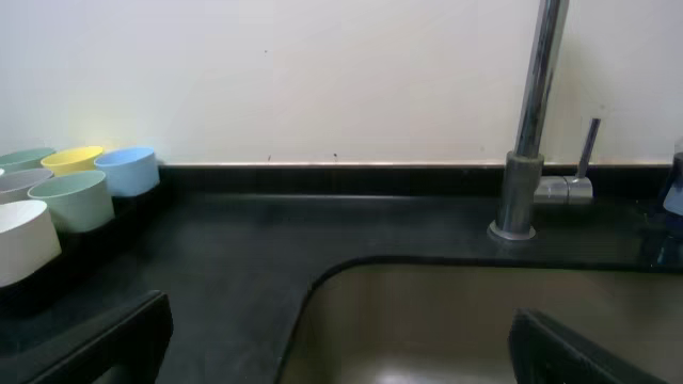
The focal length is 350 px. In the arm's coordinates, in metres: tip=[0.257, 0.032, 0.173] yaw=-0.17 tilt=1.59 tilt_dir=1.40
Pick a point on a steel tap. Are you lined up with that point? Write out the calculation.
Steel tap: pixel (528, 128)
Spot straight below the gripper: below the image
Error right in the image ≈ 0.181 m
Error up in the image ≈ 0.270 m
Image right, in the arm's axes = (cos(yaw), sin(yaw)) = (cos(-0.17), sin(-0.17)) = (0.986, -0.169)
Image up, in the arm's axes = (-sin(yaw), cos(yaw)) = (0.169, 0.986)
Move = error right * image right + error up * image up = 0.181 * (0.986, -0.169) + 0.270 * (0.169, 0.986) = (0.224, 0.236) m
Goal = tip + move = (0.257, 0.032) + (0.224, 0.236) = (0.481, 0.268) m
Distance to move = sqrt(0.224^2 + 0.236^2) = 0.325 m
Lined up (within 0.02 m)? 0.325 >= 0.02, so no
